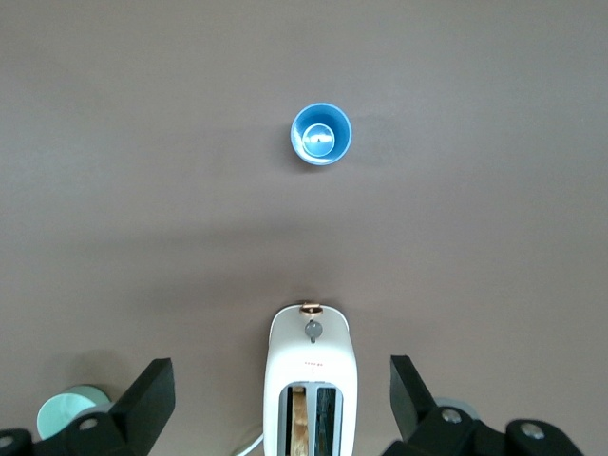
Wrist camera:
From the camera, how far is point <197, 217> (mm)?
Looks like 623 mm.
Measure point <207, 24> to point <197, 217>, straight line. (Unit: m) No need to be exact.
I get 0.31 m.
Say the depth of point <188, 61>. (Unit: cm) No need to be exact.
Approximately 58 cm.
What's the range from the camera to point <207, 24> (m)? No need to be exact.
I'd say 0.57 m.
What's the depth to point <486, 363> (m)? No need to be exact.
About 0.66 m.
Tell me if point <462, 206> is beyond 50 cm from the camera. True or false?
True
